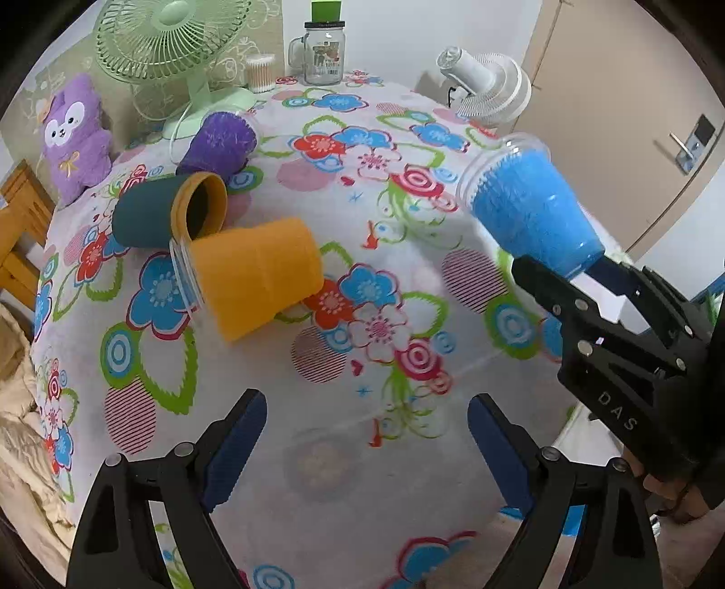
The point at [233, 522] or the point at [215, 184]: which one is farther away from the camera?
The point at [215, 184].

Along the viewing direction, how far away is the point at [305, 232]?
15.8 cm.

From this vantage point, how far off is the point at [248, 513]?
12.8 cm.

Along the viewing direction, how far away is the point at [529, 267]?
12.7 cm.

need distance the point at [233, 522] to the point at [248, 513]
1.4 cm.

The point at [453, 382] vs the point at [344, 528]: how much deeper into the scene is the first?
4.5 cm.

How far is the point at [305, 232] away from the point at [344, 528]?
17.9 cm.

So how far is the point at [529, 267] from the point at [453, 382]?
9.0 cm.

